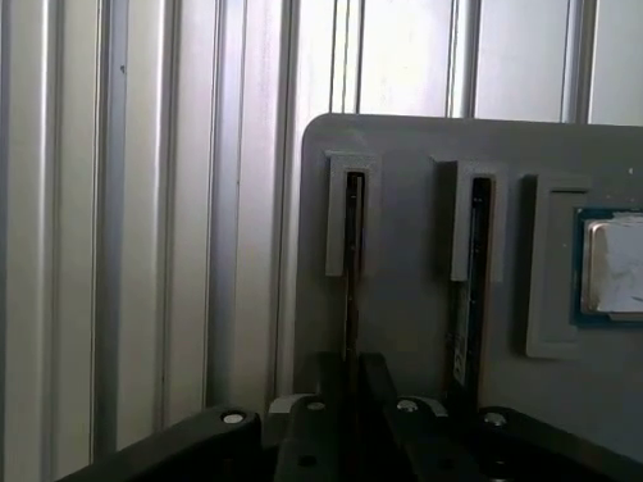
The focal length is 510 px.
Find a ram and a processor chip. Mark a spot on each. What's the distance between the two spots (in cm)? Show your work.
Ram: pixel (354, 258), depth: about 16.0 cm
Processor chip: pixel (632, 265), depth: about 15.5 cm
Difference across the image: about 8.6 cm
Depth difference = 16.0 - 15.5 = 0.5 cm
Distance = sqrt(difference across the image^2 + depth difference^2) = sqrt(8.6^2 + 0.5^2) = 8.6 cm
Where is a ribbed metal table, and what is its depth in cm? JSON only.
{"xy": [99, 157], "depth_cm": 17.2}
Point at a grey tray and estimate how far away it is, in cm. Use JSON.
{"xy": [419, 146], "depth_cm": 16.4}
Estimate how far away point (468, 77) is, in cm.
17.0
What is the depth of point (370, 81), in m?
0.170
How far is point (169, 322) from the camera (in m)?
0.175
